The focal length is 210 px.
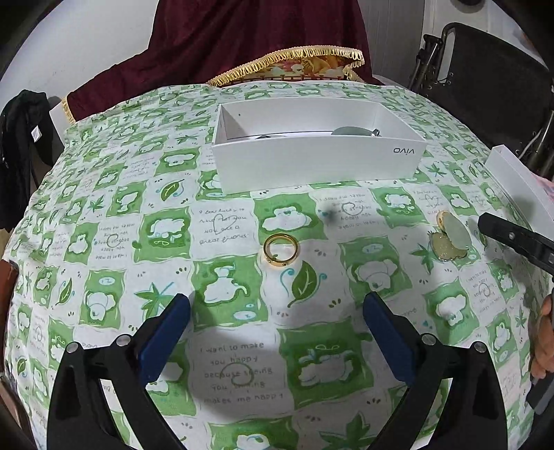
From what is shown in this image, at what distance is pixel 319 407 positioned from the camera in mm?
77

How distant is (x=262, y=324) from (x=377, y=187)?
14.5cm

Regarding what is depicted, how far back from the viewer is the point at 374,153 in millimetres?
152

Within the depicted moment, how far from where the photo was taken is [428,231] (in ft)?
0.464

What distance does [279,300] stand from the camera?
11.4 centimetres

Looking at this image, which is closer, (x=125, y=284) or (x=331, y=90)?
(x=125, y=284)

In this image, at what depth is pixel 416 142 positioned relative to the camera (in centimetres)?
14.6

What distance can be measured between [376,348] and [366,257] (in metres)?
0.059

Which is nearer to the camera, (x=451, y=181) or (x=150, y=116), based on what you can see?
(x=451, y=181)

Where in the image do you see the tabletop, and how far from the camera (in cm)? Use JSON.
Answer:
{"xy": [104, 194], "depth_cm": 16.8}

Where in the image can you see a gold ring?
[280,250]

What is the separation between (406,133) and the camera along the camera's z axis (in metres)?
0.169

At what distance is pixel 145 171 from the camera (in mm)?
183

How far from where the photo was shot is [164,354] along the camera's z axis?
0.238ft

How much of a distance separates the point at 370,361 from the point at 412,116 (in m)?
0.402

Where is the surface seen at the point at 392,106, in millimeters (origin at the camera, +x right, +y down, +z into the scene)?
(219, -247, 308)

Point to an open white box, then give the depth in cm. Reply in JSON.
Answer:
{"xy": [319, 156], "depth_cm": 14.9}

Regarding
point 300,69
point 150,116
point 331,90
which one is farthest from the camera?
point 300,69

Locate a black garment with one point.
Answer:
(21, 145)

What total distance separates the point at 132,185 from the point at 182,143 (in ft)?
0.259

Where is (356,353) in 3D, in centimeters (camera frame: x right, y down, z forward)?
(4.2, 6.2, 9.4)
